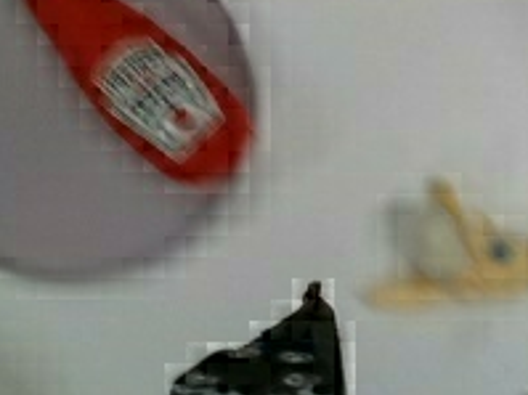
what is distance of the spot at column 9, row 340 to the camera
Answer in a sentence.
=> I'd estimate 23.0 inches.
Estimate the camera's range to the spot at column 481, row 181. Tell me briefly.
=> 22.6 inches.
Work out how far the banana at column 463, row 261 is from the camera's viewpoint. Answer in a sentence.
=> The camera is 22.6 inches from the banana at column 463, row 261.
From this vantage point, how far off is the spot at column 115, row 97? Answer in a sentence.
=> The camera is 21.3 inches from the spot at column 115, row 97.
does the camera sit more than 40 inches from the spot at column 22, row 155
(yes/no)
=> no
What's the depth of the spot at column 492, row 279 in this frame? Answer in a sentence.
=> It's 22.6 inches away.
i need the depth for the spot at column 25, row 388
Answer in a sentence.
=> That's 23.0 inches.
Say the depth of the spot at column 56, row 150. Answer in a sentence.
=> It's roughly 22.5 inches from the lens.
